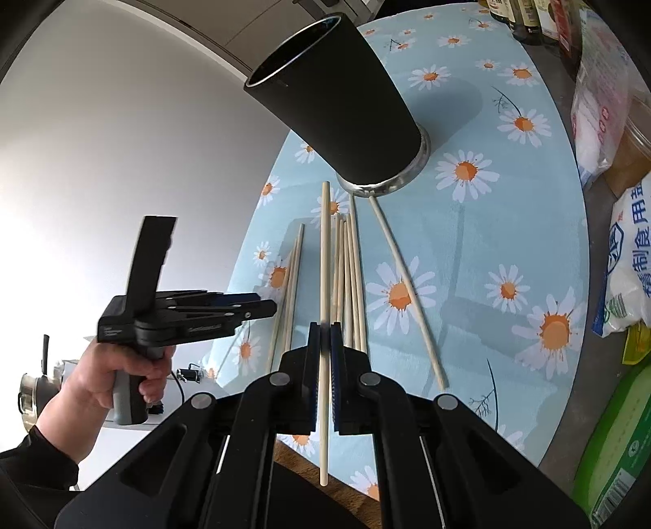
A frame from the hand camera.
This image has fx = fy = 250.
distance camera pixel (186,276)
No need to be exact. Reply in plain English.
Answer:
The depth is 128cm.
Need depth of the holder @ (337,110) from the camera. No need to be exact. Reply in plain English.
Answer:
Somewhere near 16cm.
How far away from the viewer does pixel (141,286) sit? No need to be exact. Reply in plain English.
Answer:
Around 16cm.
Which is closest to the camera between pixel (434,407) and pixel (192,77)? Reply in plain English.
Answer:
Pixel (434,407) is nearer.
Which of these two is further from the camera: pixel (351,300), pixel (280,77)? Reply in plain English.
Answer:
The farther one is pixel (351,300).
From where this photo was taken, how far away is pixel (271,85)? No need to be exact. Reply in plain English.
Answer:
It's 14cm away.
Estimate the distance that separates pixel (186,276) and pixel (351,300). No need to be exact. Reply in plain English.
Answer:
It comes to 132cm.
